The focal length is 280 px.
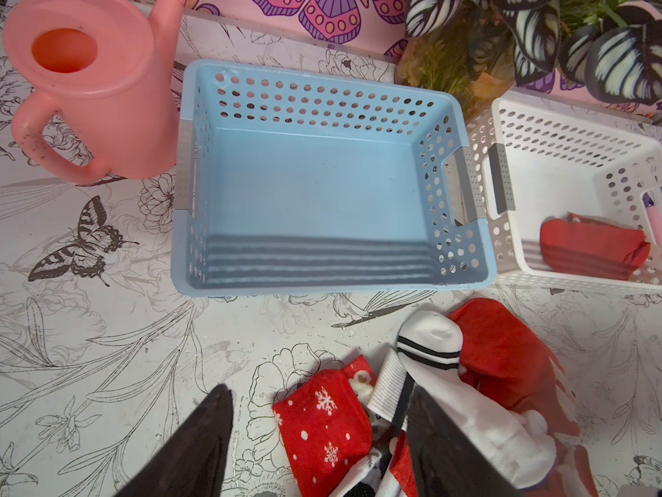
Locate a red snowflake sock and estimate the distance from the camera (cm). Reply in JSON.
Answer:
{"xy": [325, 425], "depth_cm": 25.9}

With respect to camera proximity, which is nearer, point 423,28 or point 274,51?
point 423,28

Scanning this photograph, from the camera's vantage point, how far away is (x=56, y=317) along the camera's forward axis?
0.245 m

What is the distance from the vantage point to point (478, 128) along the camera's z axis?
0.373 metres

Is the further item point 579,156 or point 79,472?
point 579,156

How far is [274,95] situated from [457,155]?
8.35 inches

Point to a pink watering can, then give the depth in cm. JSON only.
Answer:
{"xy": [92, 94], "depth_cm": 19.0}

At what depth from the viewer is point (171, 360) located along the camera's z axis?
261 mm

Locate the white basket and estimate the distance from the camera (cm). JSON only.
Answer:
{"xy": [560, 129], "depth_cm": 39.0}

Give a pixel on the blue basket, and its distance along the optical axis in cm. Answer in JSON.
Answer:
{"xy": [315, 189], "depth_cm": 34.3}

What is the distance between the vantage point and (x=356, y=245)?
337 mm

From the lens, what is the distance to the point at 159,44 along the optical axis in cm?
25.3

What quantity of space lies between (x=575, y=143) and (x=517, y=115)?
0.128 m

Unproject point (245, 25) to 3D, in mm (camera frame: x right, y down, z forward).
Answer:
(-126, -305, 397)

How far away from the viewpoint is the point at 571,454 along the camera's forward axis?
1.012 feet

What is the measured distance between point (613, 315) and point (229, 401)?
0.555 metres

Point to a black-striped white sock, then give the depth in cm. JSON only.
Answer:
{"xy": [432, 344], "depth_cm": 31.4}

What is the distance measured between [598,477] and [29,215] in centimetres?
68.4

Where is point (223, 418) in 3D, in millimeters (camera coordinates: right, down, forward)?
(-34, 50, 87)

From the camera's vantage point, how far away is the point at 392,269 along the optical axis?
342mm

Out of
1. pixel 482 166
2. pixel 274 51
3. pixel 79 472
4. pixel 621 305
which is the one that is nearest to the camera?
pixel 79 472

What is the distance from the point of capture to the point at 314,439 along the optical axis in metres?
0.255
